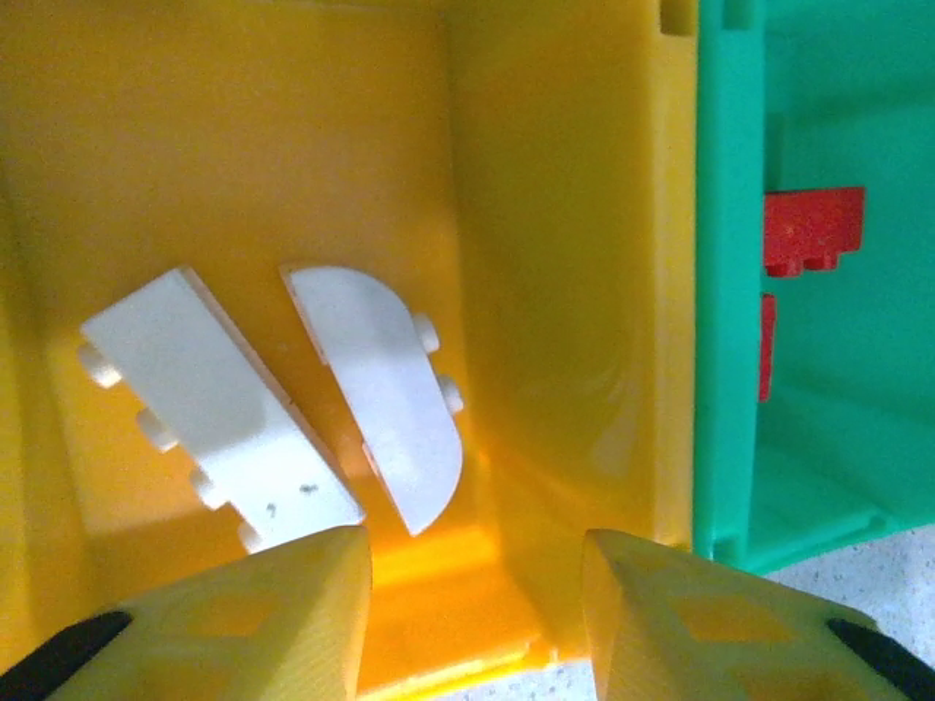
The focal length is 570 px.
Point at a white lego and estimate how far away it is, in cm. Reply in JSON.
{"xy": [365, 335], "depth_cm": 11.5}
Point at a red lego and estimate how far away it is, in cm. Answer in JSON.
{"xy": [810, 225], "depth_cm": 15.8}
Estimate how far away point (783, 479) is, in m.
0.19
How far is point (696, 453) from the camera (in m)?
0.10
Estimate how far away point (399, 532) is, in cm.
15.9
